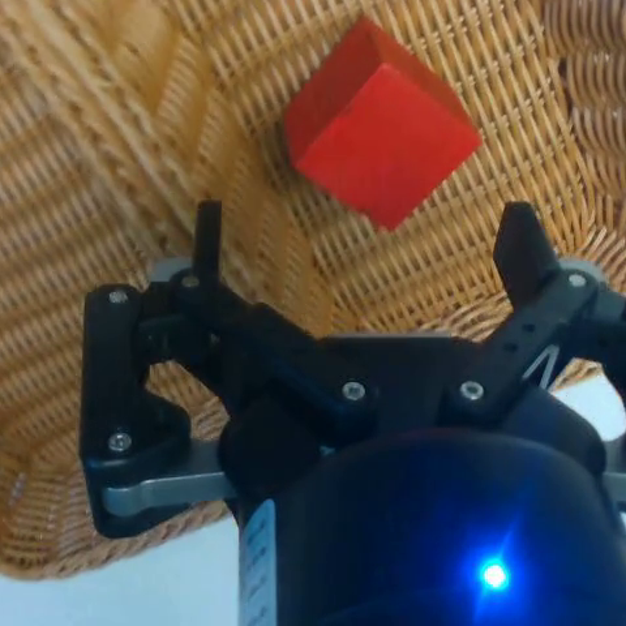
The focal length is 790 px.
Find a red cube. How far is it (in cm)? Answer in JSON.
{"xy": [377, 129], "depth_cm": 28.1}
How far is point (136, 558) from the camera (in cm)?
52.7
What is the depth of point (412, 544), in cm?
10.5
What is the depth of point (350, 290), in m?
0.389
